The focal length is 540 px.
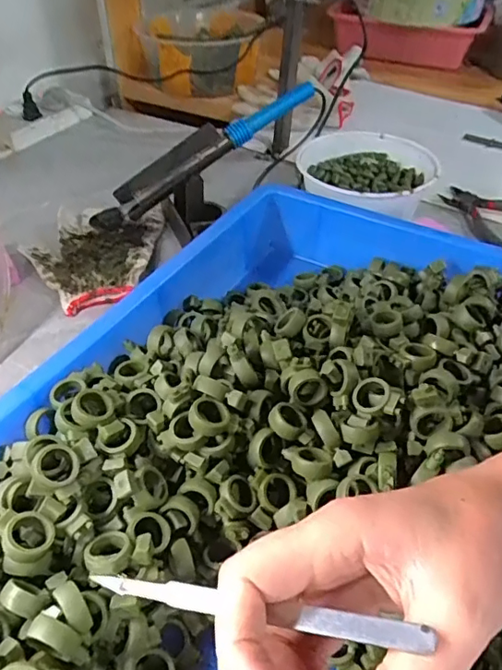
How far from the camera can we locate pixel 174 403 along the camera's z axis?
1.185 feet

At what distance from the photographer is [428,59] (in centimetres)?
115.4

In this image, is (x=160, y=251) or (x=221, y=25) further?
(x=221, y=25)

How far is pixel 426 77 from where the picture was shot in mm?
1122

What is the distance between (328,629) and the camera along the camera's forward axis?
186mm

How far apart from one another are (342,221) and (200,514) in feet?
1.14

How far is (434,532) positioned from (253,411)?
0.621ft

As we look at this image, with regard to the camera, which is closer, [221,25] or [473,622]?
[473,622]

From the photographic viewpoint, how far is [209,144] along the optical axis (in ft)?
1.98

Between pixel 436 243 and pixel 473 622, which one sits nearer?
pixel 473 622

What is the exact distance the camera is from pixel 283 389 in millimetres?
389

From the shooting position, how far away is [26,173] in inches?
34.30

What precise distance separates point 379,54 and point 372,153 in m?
0.55

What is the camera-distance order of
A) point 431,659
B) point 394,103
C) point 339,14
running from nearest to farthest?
point 431,659
point 394,103
point 339,14

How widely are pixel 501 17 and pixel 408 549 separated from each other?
56.83 inches

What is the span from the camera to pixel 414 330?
436mm

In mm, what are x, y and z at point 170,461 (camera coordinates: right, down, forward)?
(-55, 86, 365)

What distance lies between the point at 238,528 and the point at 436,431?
144 mm

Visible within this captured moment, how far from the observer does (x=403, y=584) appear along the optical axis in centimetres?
19.2

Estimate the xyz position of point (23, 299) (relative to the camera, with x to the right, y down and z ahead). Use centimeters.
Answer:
(-24.8, -3.9, 58.3)

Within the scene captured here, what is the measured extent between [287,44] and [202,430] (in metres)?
0.66

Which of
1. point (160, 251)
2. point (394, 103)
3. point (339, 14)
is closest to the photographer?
point (160, 251)

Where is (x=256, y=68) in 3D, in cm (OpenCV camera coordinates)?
(1.2, -55.4, 111.5)
